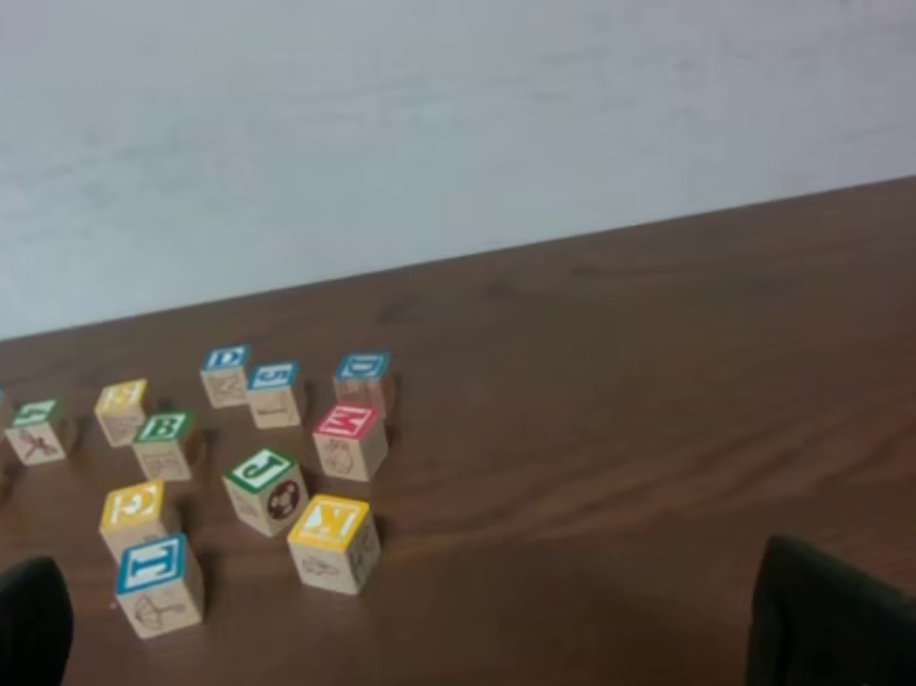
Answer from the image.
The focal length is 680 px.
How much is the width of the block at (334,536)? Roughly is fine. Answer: 0.04 meters
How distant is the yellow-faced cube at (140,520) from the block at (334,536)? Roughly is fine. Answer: 0.10 meters
